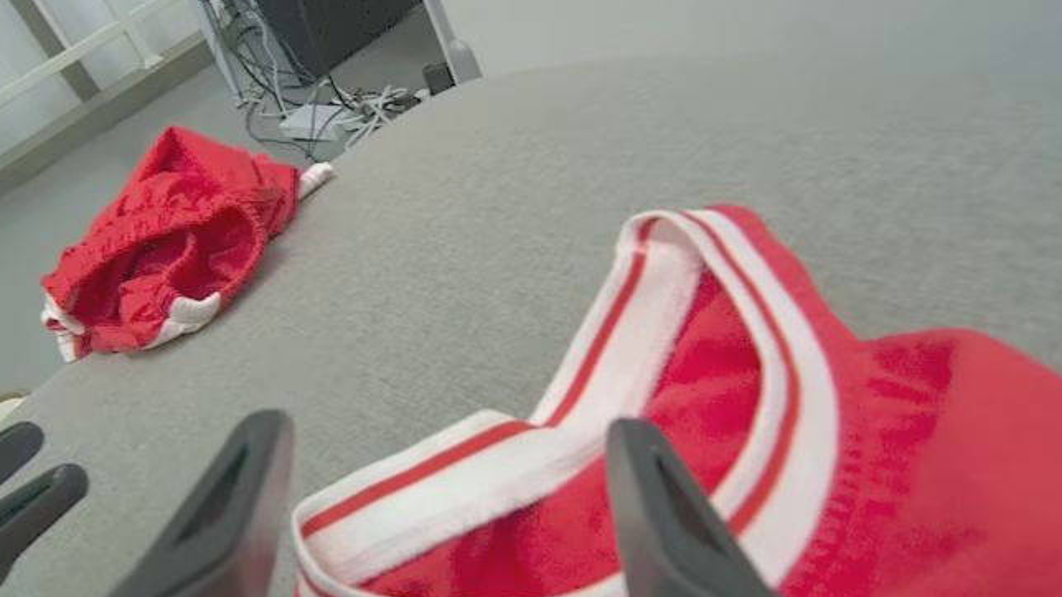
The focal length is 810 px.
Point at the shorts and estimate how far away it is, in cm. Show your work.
Location: (167, 239)
Endpoints: (79, 358), (249, 154)
Apparent size = √((249 - 79)² + (358 - 154)²) = 266 px
True size ≈ 15.0 cm
Distance from the camera = focal length × true size / apparent size = 810 × 15.0 / 266 = 45.7 cm
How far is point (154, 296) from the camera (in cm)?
40.4
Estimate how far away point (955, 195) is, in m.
0.28
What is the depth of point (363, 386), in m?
0.30
